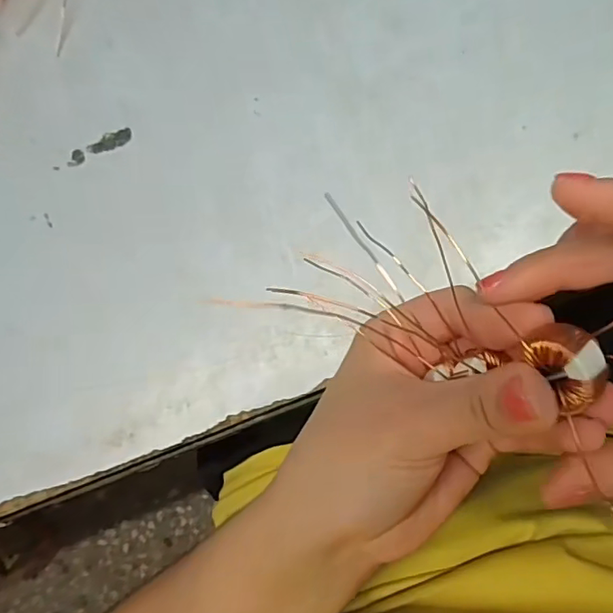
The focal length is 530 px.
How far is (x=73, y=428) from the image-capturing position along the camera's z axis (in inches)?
10.57

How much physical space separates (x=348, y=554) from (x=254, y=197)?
0.159m

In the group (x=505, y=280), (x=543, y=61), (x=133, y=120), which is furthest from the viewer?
(x=133, y=120)

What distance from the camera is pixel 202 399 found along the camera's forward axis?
0.257m

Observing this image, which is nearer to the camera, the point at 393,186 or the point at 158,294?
the point at 393,186

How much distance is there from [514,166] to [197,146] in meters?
0.151

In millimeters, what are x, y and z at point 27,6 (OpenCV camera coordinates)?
(-137, -152, 290)

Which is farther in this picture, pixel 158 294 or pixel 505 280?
pixel 158 294

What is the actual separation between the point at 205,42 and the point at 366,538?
23.9cm

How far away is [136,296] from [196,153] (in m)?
0.074

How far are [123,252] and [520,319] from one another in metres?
0.195

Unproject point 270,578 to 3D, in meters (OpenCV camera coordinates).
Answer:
(-0.011, 0.094, 0.195)

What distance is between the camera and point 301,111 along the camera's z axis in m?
0.255

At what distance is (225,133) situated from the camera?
0.265 meters

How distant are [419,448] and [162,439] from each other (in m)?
0.137

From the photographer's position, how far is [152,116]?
0.275m

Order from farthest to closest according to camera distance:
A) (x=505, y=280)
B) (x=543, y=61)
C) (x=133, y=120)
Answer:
(x=133, y=120) → (x=543, y=61) → (x=505, y=280)

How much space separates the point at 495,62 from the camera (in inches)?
9.36

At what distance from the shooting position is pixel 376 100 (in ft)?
0.813

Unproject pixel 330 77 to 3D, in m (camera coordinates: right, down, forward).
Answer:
(0.013, -0.111, 0.255)

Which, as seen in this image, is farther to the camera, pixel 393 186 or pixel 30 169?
pixel 30 169

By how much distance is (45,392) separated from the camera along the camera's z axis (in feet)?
0.905

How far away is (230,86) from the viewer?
266mm
